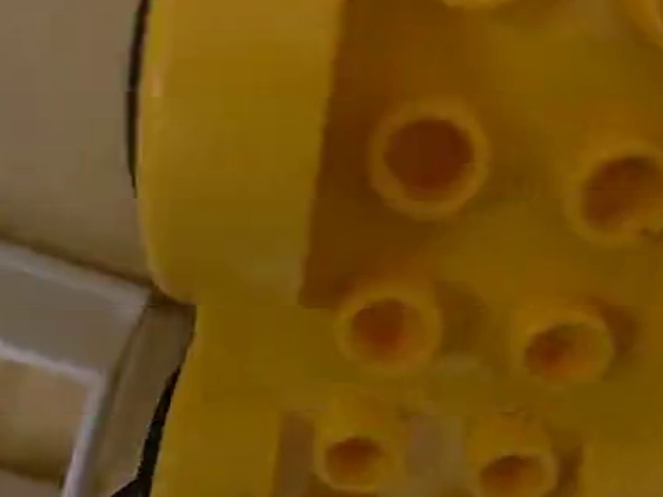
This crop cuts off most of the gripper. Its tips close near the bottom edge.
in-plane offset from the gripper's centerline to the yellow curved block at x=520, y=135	1 centimeter right and 6 centimeters up
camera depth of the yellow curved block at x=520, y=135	5 centimeters
